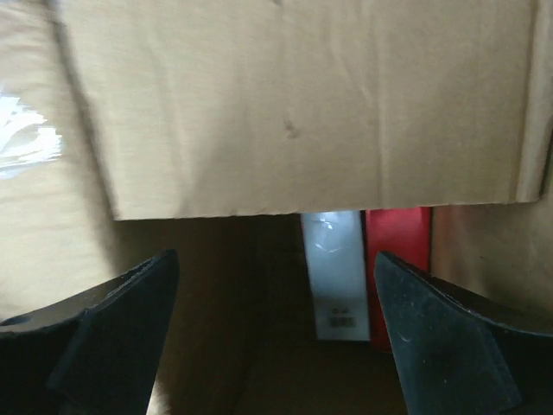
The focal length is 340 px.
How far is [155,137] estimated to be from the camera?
0.114 meters

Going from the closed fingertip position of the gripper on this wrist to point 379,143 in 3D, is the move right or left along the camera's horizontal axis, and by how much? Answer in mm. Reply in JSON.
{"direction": "right", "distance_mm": 32}

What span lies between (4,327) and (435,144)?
0.377 feet

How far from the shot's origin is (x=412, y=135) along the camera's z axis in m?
0.101

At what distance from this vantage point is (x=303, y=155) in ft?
0.354

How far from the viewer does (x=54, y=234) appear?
12.9 cm

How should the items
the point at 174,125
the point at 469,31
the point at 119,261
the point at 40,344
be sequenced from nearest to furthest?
the point at 40,344 → the point at 469,31 → the point at 174,125 → the point at 119,261

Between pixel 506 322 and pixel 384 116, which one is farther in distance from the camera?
pixel 384 116

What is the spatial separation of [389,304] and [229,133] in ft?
0.290

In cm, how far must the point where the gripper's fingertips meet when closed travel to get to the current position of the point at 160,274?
4.9

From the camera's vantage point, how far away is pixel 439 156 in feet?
0.333

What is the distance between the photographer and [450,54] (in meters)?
0.092

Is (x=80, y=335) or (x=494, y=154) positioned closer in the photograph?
(x=80, y=335)

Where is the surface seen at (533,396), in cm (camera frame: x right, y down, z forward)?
(4.6, 3.3, 6.1)

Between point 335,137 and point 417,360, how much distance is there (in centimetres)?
7.4

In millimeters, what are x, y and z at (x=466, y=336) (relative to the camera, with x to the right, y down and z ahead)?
(43, 29, 78)

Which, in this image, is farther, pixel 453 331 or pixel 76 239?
pixel 76 239

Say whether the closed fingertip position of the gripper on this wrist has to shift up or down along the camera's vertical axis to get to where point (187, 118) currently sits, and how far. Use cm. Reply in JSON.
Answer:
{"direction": "up", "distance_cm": 5.0}

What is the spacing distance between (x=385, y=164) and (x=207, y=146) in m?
0.058

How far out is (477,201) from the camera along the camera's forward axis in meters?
0.104

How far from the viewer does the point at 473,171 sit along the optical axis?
0.333 ft

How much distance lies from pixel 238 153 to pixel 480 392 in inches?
3.54

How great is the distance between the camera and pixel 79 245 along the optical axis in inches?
5.08

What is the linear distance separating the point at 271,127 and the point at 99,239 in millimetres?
79

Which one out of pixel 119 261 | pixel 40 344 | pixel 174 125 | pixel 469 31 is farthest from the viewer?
pixel 119 261

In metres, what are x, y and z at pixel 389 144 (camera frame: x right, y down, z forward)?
(0.033, -0.020, 0.103)

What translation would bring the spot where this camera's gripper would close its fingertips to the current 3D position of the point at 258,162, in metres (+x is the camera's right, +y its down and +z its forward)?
(-0.005, -0.035, -0.038)
